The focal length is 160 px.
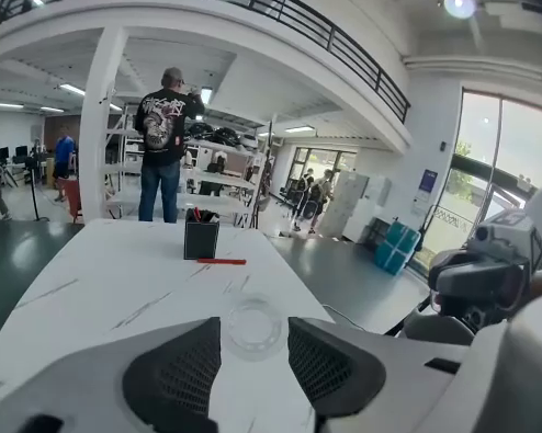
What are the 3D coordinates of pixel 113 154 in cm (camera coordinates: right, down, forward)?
(-566.8, -253.3, 445.9)

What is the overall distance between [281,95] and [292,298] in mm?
4096

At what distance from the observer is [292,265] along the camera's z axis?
2.07 m

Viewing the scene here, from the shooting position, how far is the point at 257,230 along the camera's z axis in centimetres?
75.6

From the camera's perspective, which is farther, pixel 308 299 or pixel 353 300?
pixel 353 300

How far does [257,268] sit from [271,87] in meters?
3.74

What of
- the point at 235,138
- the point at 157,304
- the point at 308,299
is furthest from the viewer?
the point at 235,138

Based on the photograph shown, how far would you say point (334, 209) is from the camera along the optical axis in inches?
181.65

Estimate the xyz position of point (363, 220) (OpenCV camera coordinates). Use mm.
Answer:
(2234, 67, 3799)

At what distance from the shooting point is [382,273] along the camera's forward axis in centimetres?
269.5

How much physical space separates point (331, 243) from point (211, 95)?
4012mm

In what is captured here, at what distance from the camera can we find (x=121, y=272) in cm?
28.5

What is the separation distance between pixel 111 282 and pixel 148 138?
56.73 inches

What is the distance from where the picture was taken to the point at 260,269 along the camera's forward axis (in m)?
0.48

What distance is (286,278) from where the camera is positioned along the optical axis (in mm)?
471

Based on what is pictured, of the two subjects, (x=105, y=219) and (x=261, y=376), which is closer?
(x=261, y=376)

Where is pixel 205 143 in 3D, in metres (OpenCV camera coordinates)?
(-0.746, -0.885, 1.810)

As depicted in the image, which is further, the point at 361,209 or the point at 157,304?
the point at 361,209

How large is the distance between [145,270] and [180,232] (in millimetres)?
235

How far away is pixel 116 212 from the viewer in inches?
83.05

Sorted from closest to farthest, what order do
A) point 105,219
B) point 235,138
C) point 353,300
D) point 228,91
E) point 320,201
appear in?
point 105,219
point 353,300
point 235,138
point 228,91
point 320,201

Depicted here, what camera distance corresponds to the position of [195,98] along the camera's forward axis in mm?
1284

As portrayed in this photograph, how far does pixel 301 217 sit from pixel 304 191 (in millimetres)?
742
